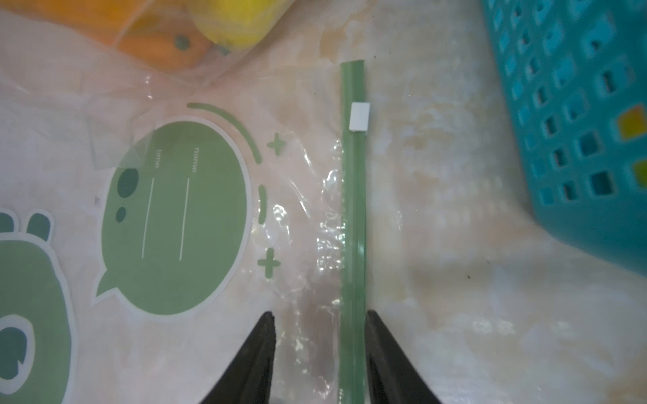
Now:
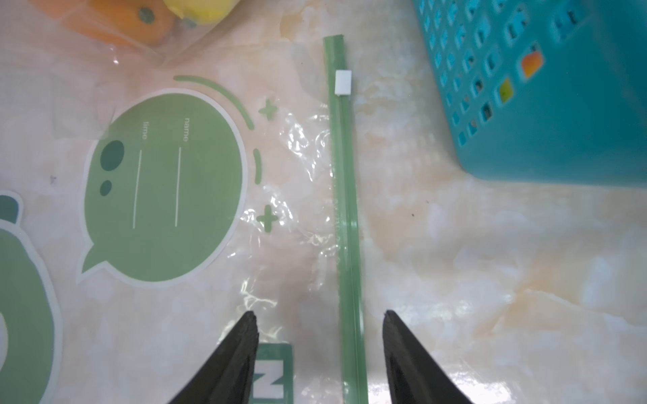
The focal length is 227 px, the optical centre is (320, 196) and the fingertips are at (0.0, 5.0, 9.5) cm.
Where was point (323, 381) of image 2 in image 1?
out of view
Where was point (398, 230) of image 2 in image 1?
[449, 294]
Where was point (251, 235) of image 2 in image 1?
[252, 279]
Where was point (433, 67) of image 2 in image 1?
[508, 96]
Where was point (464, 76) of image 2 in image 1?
[564, 124]
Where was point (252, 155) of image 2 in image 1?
[257, 191]
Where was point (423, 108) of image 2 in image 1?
[488, 144]
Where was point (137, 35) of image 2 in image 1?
[168, 64]
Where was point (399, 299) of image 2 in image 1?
[445, 377]
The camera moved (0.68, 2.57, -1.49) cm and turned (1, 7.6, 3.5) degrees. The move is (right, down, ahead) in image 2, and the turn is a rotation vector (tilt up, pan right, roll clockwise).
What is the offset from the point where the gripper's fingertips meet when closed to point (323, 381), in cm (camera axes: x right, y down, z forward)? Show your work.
Match in image 1: out of view, so can't triangulate
Estimated depth ≈ 11.4 cm
Right of the camera ≈ 0.2 cm
Down from the camera ≈ 8.7 cm
Offset = (right, down, depth) − fingertips = (0.2, 8.7, 11.4) − (0.0, 5.0, 9.5) = (0.2, 3.7, 1.9) cm
Would closing now pinch that exact spot? no
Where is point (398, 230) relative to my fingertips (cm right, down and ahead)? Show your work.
Match in image 1: (449, 294)
Lens distortion: small
Corrected for the turn = (449, 294) rotated by (-1, -7.6, -3.5) degrees = (418, 286)
Disparity in y = 286 − 230 = 56 px
Pixels from centre = 286 − 196 = 90 px
Depth = (focal length × move down − pixels from centre × move ahead) / disparity = (227 × 2.57 − 90 × (-1.49)) / 56 = (583.39 − (-134.1)) / 56 = 717.49 / 56 = 12.8 cm
Right of the camera = (x − centre x) × depth / focal length = (398 − 320) × 12.8 / 227 = 4.4 cm
Down from the camera = (y − centre y) × depth / focal length = (230 − 196) × 12.8 / 227 = 1.9 cm
Offset = (right, down, depth) − fingertips = (4.4, 1.9, 12.8) − (0.0, 5.0, 9.5) = (4.4, -3.1, 3.3) cm
Would closing now pinch that exact spot? no
